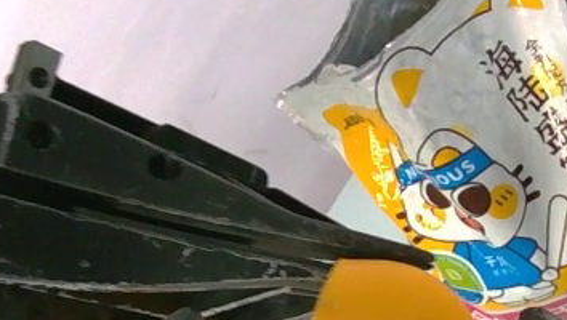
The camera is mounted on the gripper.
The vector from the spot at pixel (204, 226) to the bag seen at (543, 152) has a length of 300 mm.
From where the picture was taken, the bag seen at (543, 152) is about 431 mm away.
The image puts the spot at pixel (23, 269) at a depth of 185 mm.
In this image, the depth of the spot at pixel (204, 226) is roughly 200 mm.
